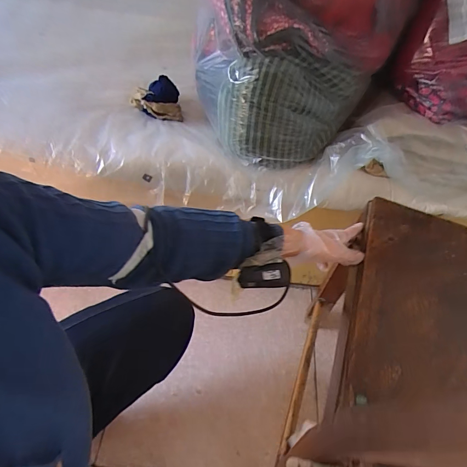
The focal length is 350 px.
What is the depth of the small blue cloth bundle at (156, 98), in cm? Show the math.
Endpoints: (130, 99), (178, 99)
Real span ≈ 10.9 cm
Span in pixels = 178 − 130 = 48 px
Depth = focal length × real span / span in pixels = 350 × 10.9 / 48 = 79.5 cm
